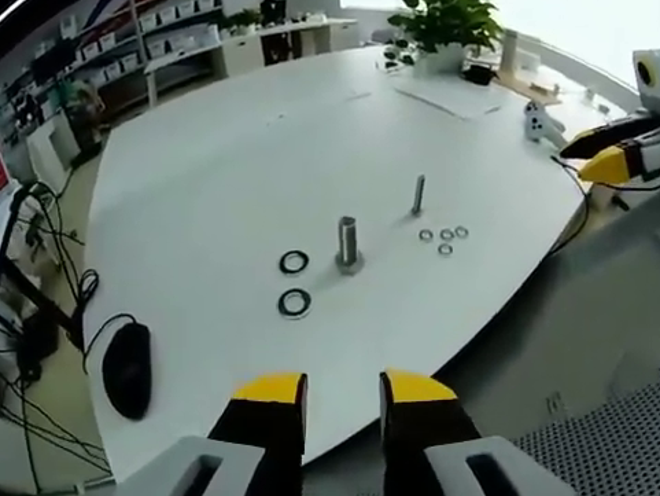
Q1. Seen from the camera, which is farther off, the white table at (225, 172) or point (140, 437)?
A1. the white table at (225, 172)

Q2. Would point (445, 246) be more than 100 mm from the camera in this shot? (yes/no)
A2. yes

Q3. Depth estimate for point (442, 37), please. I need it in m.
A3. 0.74 m

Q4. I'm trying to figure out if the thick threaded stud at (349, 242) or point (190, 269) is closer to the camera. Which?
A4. the thick threaded stud at (349, 242)

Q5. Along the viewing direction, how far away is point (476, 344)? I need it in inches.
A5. 10 in

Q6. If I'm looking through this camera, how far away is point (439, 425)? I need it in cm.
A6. 7 cm

